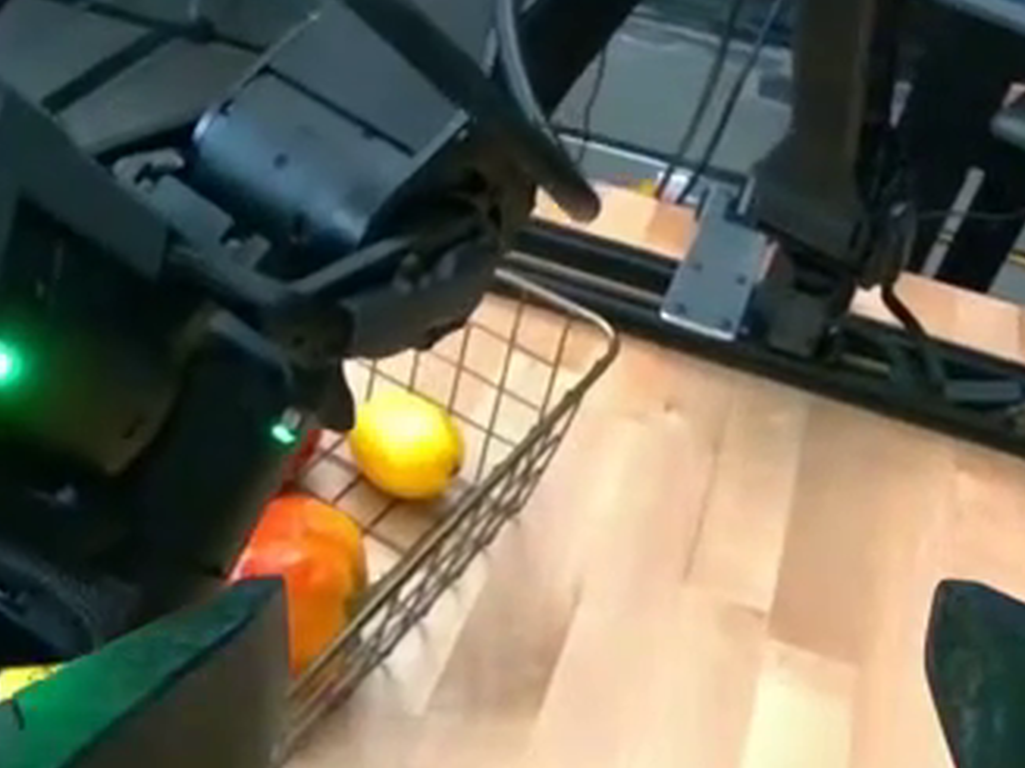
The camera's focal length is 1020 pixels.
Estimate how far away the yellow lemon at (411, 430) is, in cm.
52.5
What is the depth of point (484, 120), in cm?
23.3
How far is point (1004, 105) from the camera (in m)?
0.88
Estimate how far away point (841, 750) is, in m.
0.47
